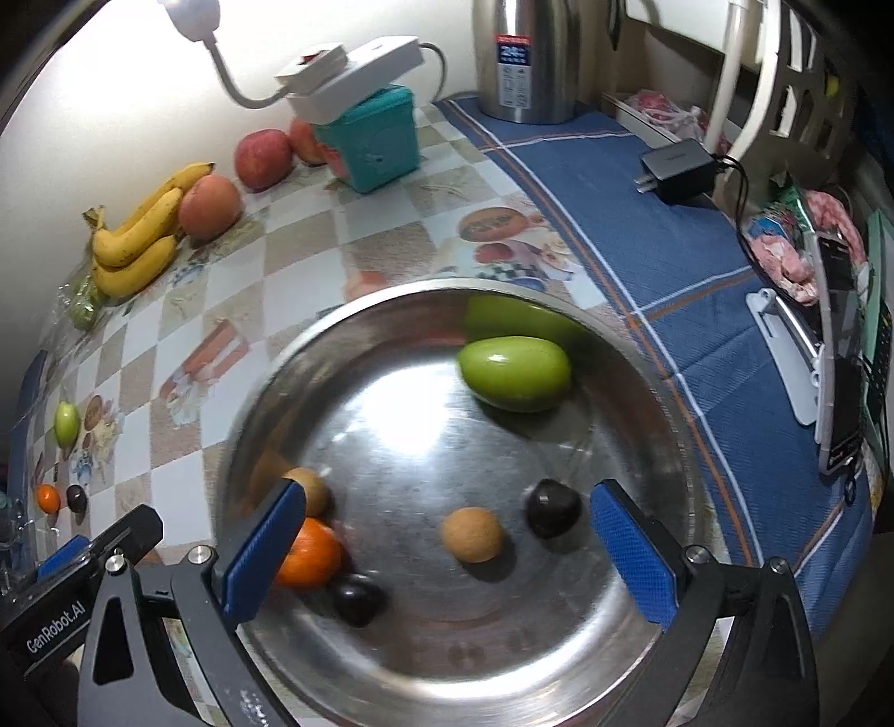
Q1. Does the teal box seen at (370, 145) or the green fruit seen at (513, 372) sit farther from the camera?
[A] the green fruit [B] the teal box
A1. B

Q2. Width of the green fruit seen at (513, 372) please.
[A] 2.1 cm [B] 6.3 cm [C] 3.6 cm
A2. C

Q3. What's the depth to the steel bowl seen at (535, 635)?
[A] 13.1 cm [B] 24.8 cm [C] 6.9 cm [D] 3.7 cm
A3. A

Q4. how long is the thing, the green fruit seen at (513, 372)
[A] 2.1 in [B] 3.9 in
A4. A

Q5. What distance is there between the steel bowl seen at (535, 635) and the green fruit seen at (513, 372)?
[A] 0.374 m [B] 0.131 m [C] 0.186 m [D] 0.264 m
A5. B

